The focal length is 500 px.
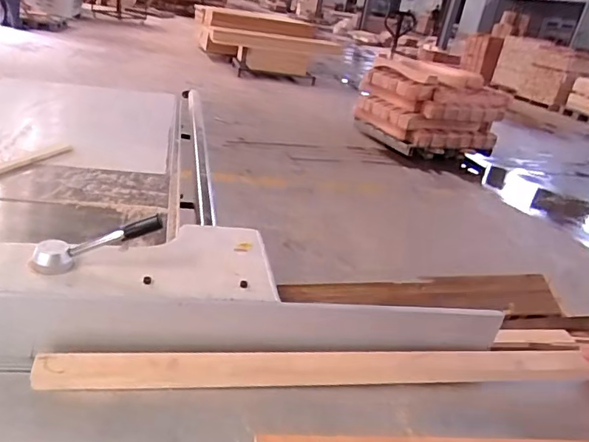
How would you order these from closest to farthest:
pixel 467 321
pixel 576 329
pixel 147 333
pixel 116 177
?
pixel 147 333 < pixel 467 321 < pixel 116 177 < pixel 576 329

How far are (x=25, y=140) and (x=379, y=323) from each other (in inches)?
39.82

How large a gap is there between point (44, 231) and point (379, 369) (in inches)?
23.12

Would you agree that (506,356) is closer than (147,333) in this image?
No

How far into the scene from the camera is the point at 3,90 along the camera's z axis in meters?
1.559

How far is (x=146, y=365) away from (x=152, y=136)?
1035mm

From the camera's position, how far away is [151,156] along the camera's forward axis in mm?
1222

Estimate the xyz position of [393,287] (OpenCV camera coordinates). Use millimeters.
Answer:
(273, 186, 1400)

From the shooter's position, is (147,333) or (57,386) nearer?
(57,386)

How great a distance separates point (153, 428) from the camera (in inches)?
18.82

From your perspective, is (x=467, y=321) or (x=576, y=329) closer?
(x=467, y=321)

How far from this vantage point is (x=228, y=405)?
51.9 cm

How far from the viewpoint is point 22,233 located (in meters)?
0.792

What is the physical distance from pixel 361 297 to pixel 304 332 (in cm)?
80.6

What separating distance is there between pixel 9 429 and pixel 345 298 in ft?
3.269

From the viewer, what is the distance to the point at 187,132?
1546 mm

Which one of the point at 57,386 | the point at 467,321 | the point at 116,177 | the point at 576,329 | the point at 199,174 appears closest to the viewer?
the point at 57,386

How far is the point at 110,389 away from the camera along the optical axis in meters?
0.508

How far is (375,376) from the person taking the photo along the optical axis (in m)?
0.581

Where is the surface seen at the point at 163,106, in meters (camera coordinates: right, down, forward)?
(-0.434, -0.381, 1.615)

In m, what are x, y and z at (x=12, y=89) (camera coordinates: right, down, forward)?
(-0.945, -0.442, 1.596)

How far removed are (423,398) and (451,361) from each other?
60 millimetres

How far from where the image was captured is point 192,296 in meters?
0.605
